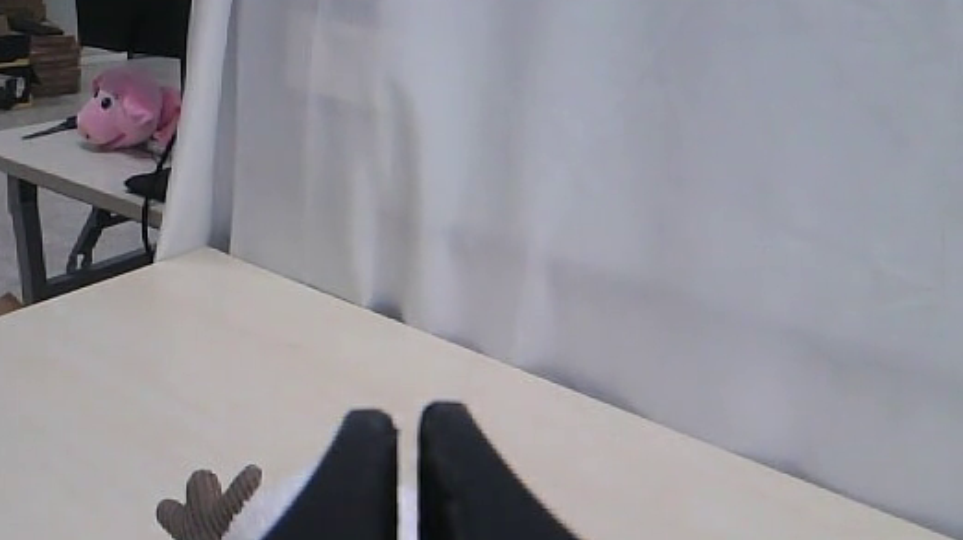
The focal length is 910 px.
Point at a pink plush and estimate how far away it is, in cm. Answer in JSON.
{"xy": [128, 111], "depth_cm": 126.5}
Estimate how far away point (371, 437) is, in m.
0.104
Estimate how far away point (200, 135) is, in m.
0.960
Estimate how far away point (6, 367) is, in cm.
79.2
